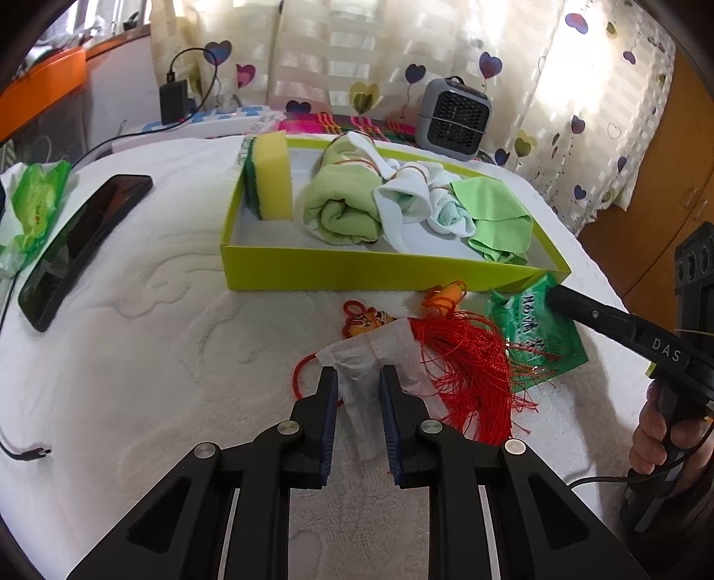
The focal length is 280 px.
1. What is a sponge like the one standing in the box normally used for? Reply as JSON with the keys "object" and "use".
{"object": "sponge", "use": "scrubbing and wiping dishes or surfaces clean"}
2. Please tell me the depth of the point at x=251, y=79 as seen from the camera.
The point at x=251, y=79 is at a depth of 32.6 cm.
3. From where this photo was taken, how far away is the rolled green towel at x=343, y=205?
The camera's distance to the rolled green towel at x=343, y=205 comes out to 16.2 cm.
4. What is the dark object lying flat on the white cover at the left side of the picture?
It is a black smartphone.
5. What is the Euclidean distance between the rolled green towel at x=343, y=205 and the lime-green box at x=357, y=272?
A straight line from the rolled green towel at x=343, y=205 to the lime-green box at x=357, y=272 would be 4.5 cm long.
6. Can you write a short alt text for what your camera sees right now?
A two-jawed gripper reaches toward a white pouch and red tassels in front of an open box of rolled cloths on a white-covered surface.
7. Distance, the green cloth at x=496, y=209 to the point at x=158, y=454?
The 3D distance between the green cloth at x=496, y=209 and the point at x=158, y=454 comes to 28.8 cm.
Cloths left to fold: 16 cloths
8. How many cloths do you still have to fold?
I still have 16 cloths to fold.
